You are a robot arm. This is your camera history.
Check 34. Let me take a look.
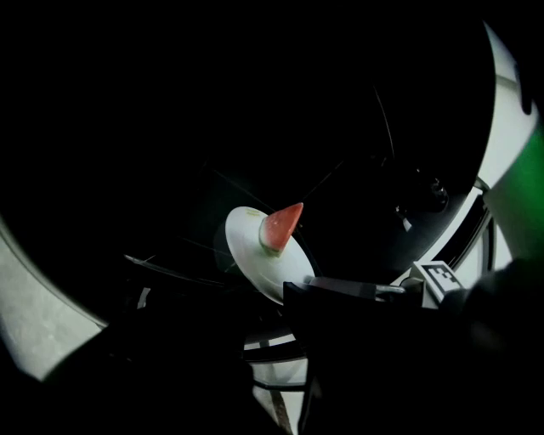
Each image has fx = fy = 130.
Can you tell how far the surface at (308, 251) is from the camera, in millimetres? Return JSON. {"value_mm": 315}
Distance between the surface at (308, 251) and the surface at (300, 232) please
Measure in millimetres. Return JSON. {"value_mm": 62}
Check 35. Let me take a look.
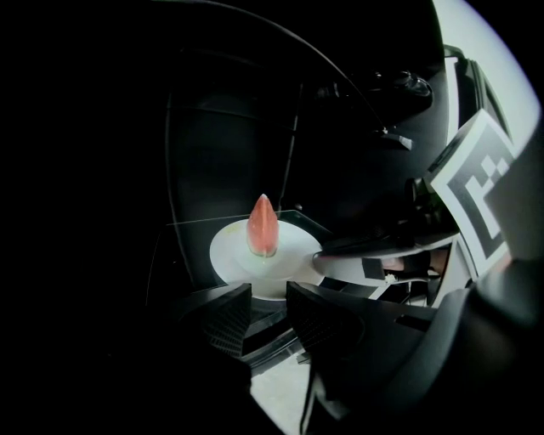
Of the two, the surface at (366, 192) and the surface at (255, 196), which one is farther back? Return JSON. {"value": "surface at (255, 196)"}
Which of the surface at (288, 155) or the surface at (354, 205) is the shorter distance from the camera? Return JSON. {"value": "surface at (354, 205)"}
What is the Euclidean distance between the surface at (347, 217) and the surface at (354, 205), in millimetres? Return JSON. {"value_mm": 29}
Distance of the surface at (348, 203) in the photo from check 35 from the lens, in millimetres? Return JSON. {"value_mm": 226}
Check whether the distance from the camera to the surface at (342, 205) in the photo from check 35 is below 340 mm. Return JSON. {"value": true}
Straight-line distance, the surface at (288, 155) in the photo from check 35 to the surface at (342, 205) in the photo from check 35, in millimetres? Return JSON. {"value_mm": 194}
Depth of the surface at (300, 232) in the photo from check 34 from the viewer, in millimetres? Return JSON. {"value_mm": 357}
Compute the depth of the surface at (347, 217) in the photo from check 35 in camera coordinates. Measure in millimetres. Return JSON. {"value_mm": 234}
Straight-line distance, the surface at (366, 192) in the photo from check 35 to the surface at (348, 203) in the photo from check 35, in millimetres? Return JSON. {"value_mm": 41}
